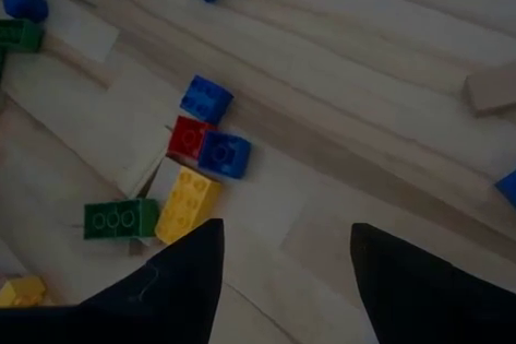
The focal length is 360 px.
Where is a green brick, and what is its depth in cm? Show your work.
Pixel: (120, 218)
Edge pixels: (121, 201), (122, 237)
Size in pixels = sqrt((122 - 121)^2 + (237 - 201)^2) = 36 px
Physical size: about 3.0 cm
Distance = focal length * physical size / size in pixels = 360 * 3.0 / 36 = 30.0 cm
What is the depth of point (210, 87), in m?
0.294
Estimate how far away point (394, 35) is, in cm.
26.1
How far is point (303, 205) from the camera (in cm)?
27.1
